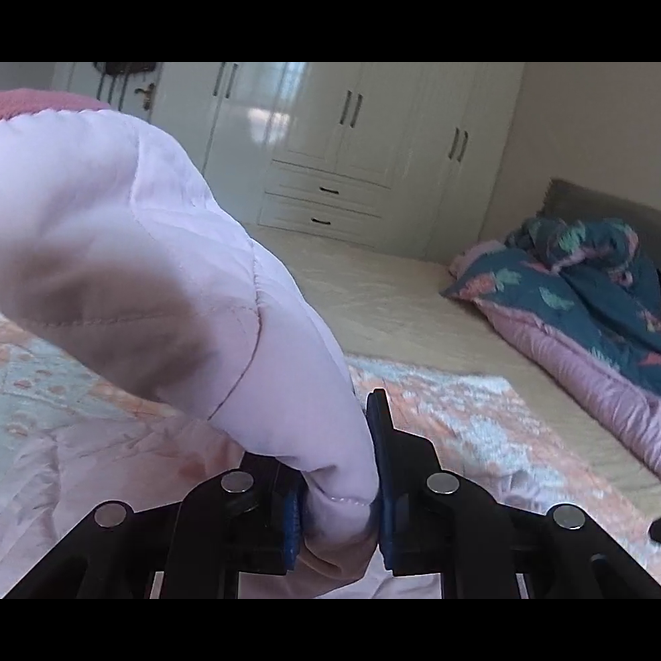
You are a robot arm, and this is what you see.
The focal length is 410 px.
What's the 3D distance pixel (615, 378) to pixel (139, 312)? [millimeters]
993 mm
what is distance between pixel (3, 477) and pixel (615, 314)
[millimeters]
1358 mm
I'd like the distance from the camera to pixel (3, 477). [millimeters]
290 mm
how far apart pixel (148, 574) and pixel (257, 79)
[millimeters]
2613 mm
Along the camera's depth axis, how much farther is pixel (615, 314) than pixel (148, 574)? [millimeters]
930 mm
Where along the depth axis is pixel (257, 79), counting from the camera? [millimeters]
2128 mm
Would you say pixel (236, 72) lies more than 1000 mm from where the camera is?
yes
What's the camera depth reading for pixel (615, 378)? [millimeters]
777 mm
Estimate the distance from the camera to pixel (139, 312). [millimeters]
66 mm
